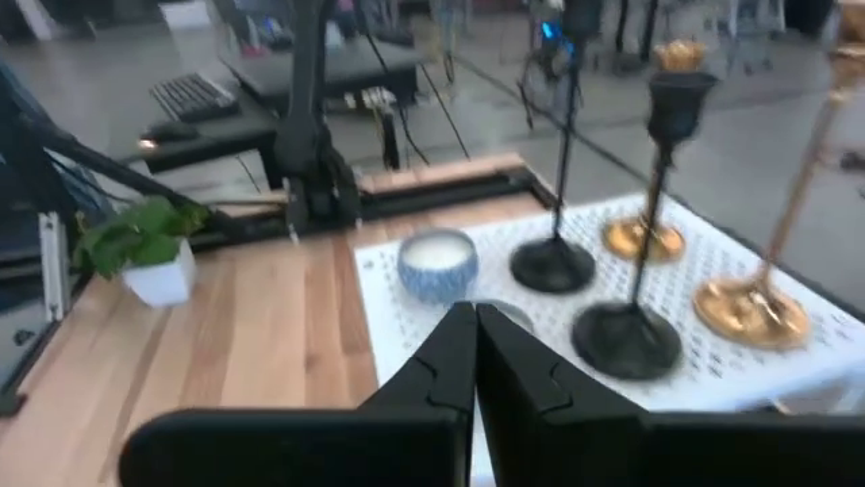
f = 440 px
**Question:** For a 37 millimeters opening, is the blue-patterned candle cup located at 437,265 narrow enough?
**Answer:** no

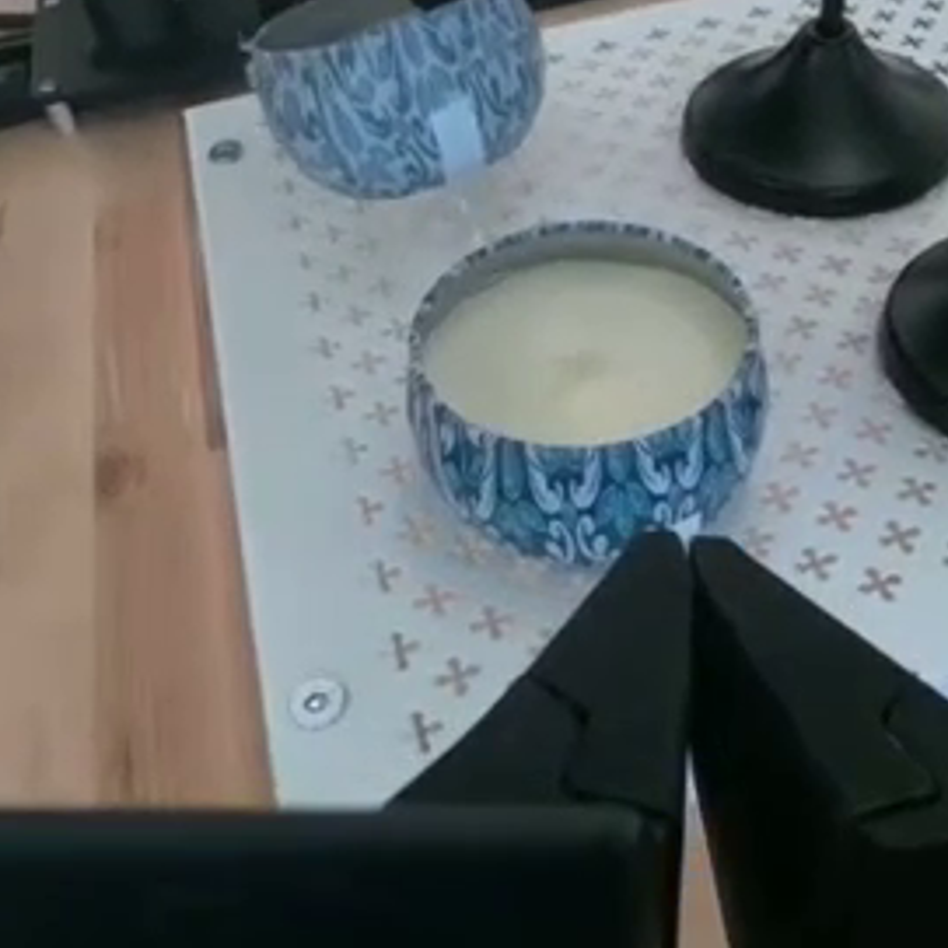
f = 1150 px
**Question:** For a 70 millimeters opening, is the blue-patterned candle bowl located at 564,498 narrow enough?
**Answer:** yes

